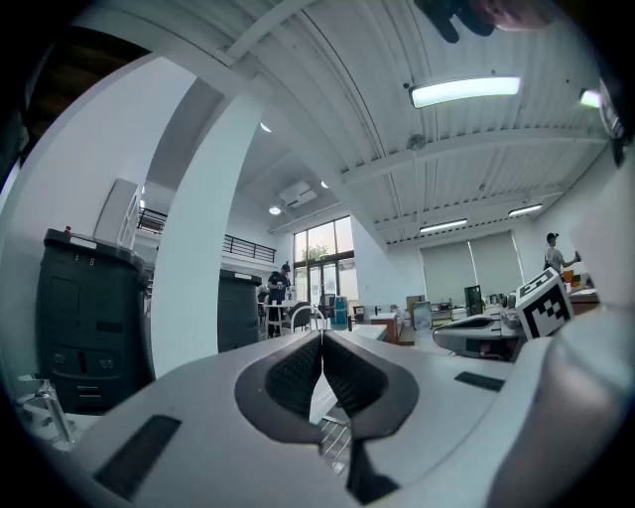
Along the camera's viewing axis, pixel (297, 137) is 1.25 meters out.
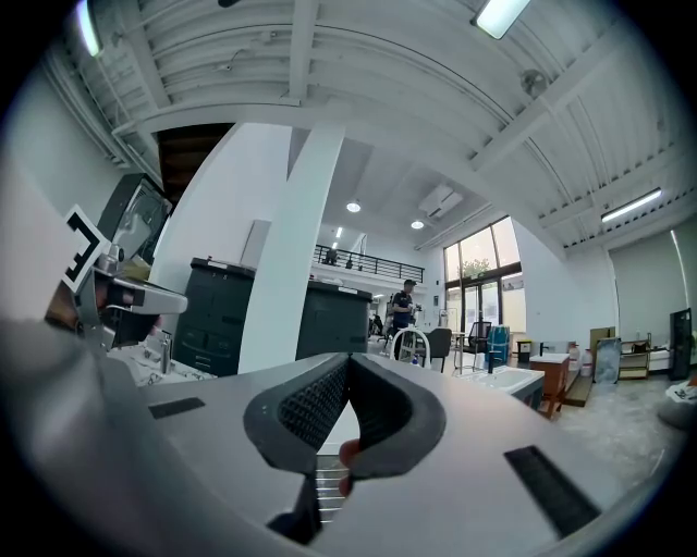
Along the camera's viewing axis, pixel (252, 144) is 1.41 meters out.
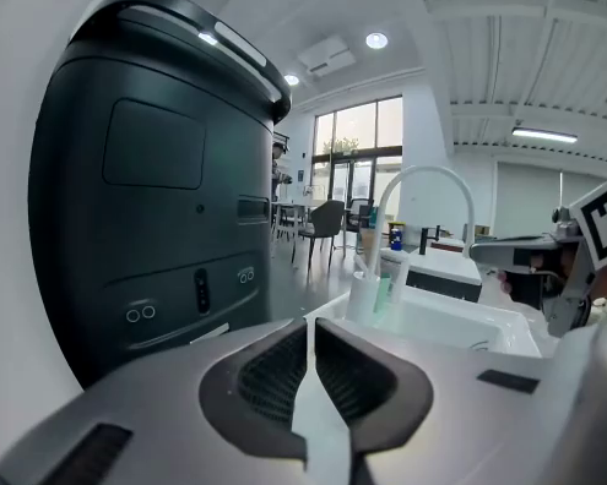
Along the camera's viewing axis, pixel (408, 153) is 3.95 meters out.
